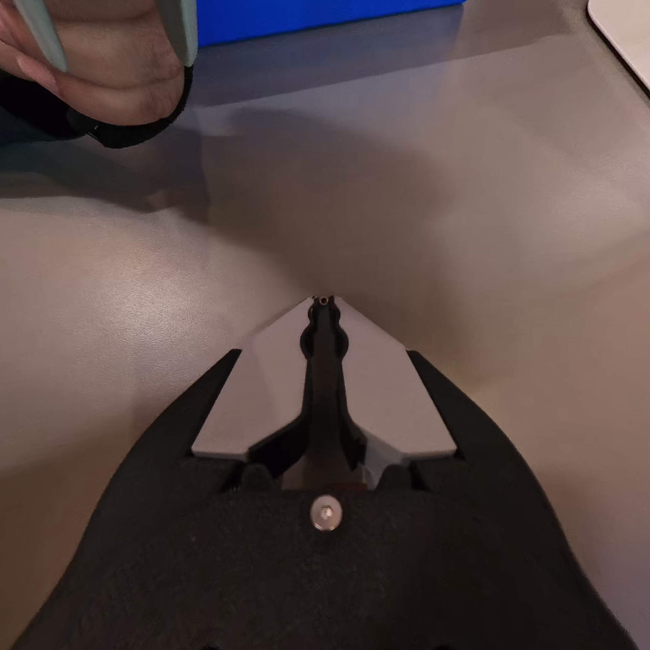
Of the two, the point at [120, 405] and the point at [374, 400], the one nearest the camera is the point at [374, 400].
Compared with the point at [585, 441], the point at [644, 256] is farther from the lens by 2.7 cm.
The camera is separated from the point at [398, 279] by 16.1 cm.
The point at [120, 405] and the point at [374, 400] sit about 13.6 cm from each other.
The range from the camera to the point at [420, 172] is 17.9 cm.
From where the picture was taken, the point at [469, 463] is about 6.2 cm away.
